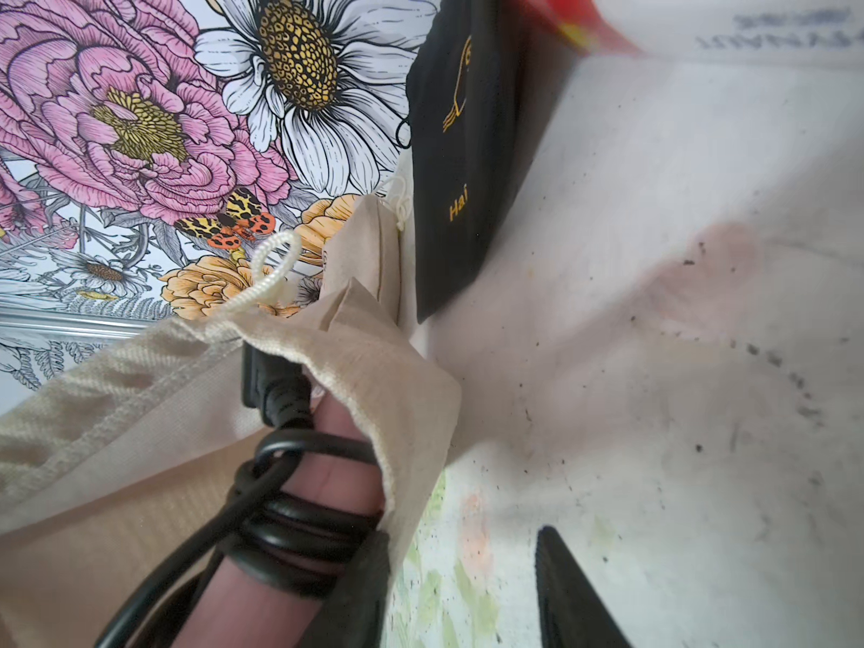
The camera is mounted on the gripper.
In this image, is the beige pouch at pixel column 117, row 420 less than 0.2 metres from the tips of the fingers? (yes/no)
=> Yes.
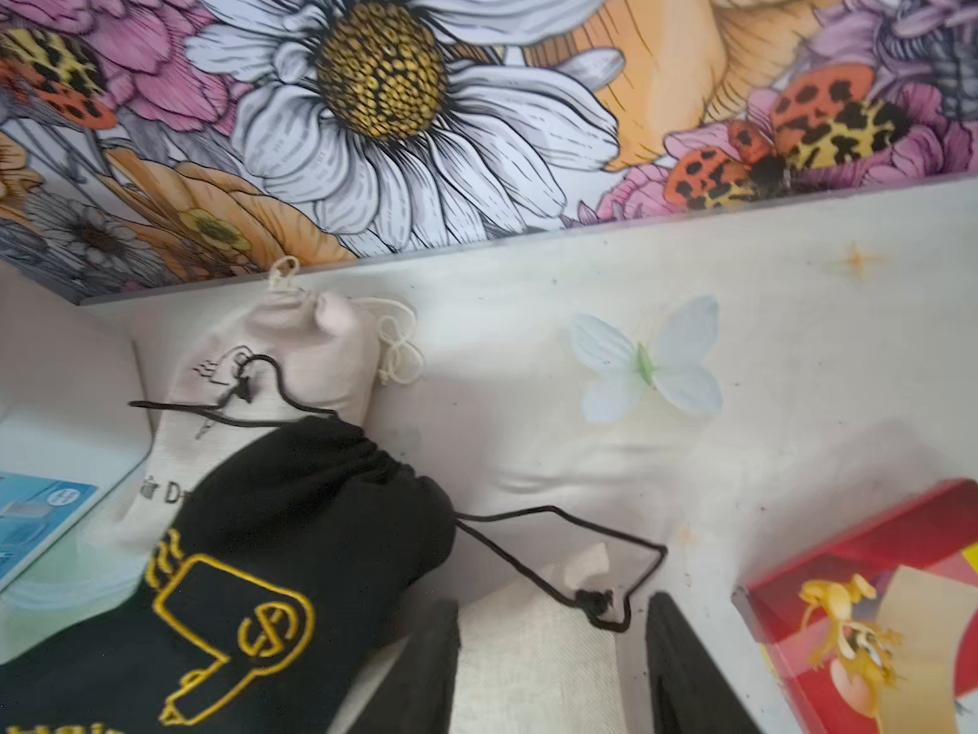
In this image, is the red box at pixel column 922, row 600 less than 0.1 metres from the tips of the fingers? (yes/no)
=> No.
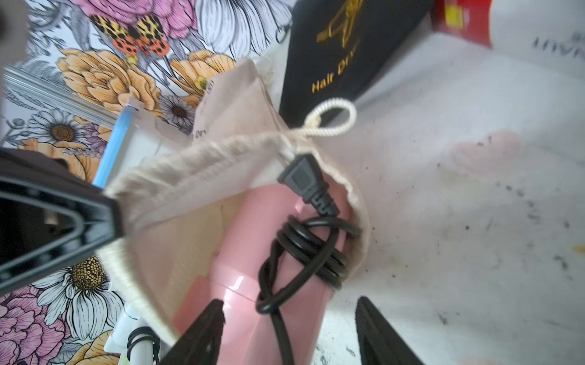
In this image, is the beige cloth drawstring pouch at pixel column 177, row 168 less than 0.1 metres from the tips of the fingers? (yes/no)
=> Yes.
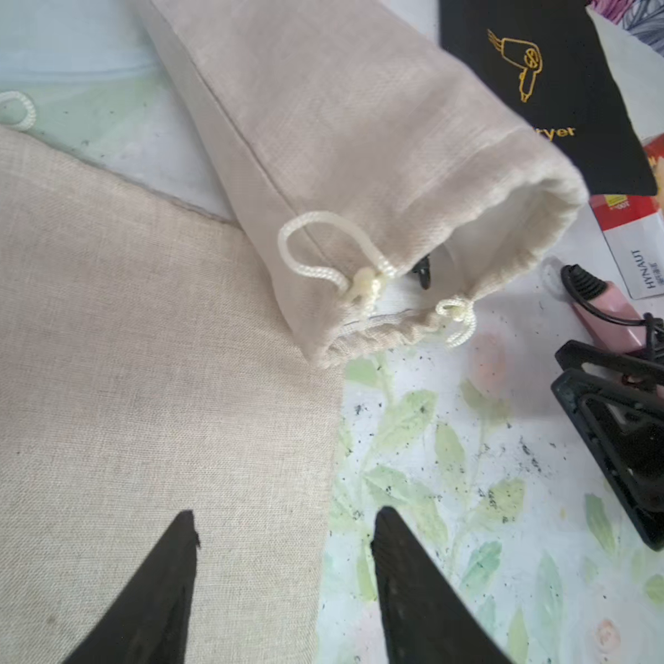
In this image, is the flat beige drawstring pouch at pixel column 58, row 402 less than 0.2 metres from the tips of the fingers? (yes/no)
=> Yes.
